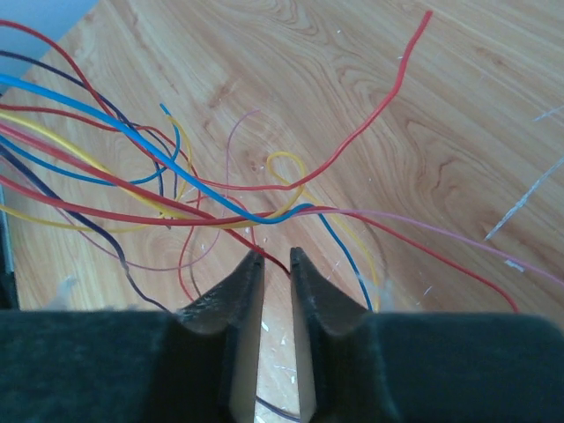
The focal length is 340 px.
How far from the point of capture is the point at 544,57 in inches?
8.43

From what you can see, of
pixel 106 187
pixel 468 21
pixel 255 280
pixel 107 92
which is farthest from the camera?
pixel 107 92

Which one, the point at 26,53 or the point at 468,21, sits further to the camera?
the point at 26,53

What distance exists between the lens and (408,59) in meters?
0.25

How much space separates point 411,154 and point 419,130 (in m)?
0.02

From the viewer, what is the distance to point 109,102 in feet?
1.27

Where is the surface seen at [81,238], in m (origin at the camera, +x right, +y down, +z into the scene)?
(-0.193, 0.028, 0.331)

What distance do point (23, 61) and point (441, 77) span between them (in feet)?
1.98

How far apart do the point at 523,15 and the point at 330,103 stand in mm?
139

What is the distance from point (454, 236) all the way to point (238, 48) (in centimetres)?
26.0

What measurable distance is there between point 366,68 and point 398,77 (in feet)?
0.10

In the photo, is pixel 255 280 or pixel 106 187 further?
pixel 106 187

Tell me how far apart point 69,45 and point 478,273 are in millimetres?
566

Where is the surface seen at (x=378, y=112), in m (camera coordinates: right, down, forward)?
(0.070, -0.069, 0.243)

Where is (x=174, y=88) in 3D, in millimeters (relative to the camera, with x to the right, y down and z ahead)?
(-108, -124, 351)

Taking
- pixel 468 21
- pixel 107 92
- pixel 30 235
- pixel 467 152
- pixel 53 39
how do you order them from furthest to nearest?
1. pixel 53 39
2. pixel 107 92
3. pixel 30 235
4. pixel 468 21
5. pixel 467 152

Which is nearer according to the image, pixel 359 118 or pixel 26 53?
pixel 359 118

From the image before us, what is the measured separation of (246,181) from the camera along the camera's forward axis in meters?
0.28

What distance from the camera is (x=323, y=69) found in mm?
281

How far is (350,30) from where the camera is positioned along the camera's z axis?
28.4 centimetres

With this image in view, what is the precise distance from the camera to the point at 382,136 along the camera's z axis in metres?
0.24

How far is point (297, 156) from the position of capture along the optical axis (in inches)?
10.36

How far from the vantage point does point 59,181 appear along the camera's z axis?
0.38 metres
